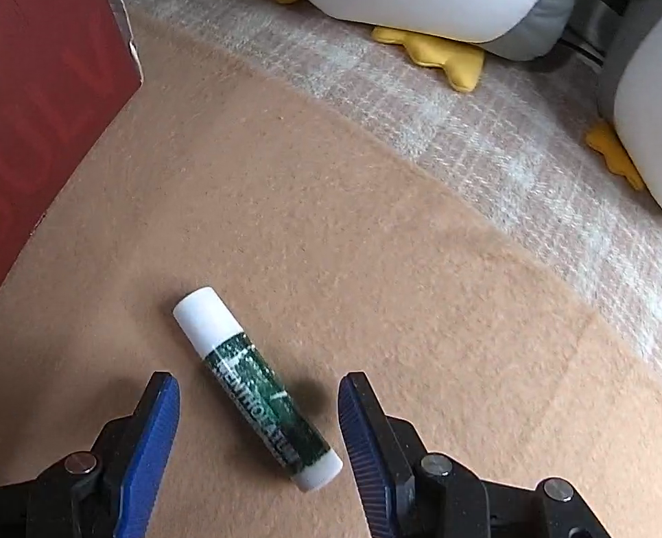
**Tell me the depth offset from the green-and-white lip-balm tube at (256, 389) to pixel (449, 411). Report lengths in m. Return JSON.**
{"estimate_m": 0.02}

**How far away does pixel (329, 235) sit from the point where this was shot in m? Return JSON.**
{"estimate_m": 0.15}

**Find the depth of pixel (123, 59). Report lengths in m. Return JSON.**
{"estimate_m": 0.14}

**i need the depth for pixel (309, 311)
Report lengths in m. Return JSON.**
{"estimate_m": 0.14}

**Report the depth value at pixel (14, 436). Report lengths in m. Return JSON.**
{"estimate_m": 0.11}

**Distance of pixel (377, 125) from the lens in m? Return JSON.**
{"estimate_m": 0.17}

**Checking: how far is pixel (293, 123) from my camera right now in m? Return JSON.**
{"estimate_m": 0.16}

